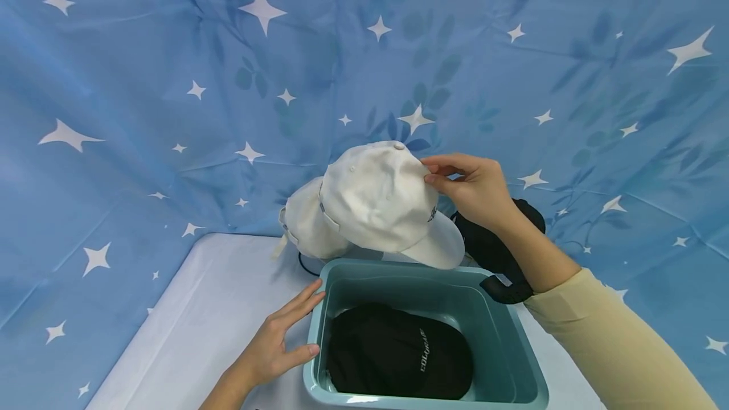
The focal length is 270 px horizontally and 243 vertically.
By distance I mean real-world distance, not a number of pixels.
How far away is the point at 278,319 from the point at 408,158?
0.306 m

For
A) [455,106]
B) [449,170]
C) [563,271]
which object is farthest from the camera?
[455,106]

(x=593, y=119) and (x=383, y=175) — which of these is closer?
(x=383, y=175)

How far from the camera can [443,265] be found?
1.281 feet

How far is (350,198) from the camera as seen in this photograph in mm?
356

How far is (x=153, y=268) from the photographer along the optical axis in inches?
21.64

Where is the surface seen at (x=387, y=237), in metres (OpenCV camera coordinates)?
(0.036, 0.047, 0.350)

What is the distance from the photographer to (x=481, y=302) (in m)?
0.501

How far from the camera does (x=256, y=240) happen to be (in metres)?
0.712

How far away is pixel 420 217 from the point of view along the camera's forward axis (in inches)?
15.00

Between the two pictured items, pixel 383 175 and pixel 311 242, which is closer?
pixel 383 175

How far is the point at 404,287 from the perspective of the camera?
1.785 feet

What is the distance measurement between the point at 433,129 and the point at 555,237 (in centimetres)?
51.7

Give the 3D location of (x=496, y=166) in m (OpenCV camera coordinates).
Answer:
(0.161, -0.050, 0.317)

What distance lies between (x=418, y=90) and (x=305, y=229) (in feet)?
1.074

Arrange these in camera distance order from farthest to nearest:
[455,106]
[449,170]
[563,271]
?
1. [455,106]
2. [449,170]
3. [563,271]

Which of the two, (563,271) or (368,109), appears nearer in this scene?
(563,271)

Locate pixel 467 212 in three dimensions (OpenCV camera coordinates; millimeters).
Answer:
(132, 9, 330)

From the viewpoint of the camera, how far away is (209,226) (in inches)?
27.15

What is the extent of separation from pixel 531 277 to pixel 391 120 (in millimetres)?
343

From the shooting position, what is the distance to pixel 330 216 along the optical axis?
374 millimetres

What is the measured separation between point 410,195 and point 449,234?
150 millimetres

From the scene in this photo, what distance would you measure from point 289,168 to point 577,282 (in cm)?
53.1
